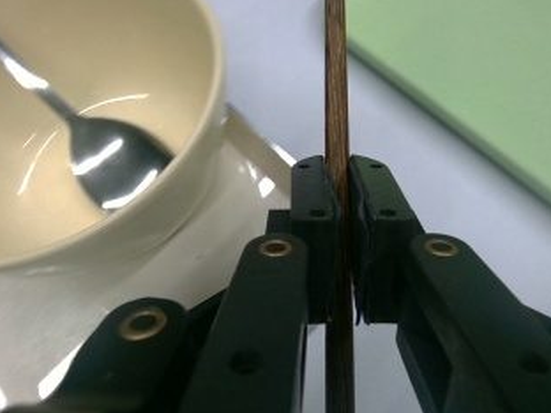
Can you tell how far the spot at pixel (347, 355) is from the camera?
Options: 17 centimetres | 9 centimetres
9 centimetres
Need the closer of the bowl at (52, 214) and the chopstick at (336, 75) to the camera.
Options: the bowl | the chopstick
the chopstick
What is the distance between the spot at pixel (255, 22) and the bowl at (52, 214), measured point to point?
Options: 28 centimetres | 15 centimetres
15 centimetres
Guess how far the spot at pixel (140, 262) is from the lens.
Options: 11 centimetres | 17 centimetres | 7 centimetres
17 centimetres
